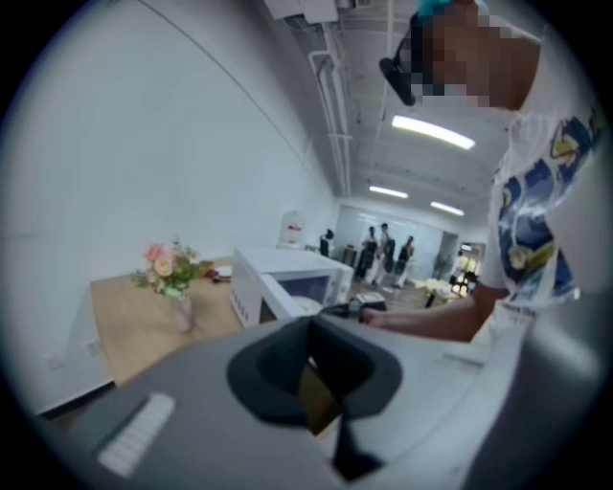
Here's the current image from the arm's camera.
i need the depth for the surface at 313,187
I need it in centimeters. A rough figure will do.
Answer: I'd say 284cm.
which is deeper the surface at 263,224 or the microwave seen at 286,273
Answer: The surface at 263,224, by depth.
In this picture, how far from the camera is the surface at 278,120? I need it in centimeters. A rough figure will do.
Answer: Around 132cm.
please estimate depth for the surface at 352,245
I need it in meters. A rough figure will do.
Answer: I'd say 4.93m.
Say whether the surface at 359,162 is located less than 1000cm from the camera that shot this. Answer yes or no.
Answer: yes
